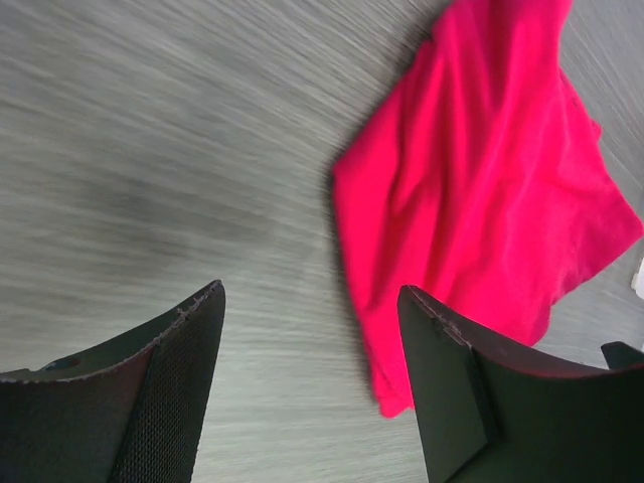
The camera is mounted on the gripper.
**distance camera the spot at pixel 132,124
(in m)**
The depth is 0.143 metres.

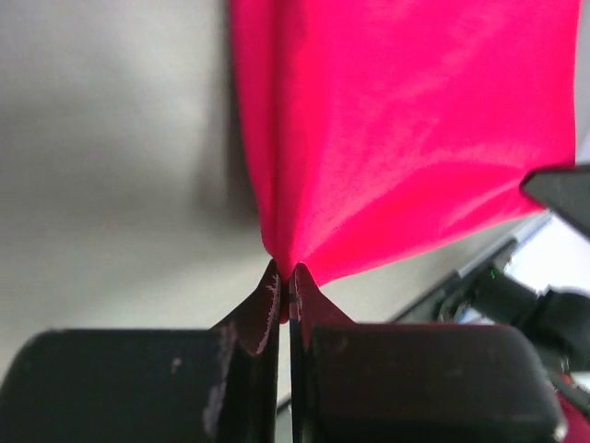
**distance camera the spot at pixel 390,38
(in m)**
The depth is 0.144 metres.

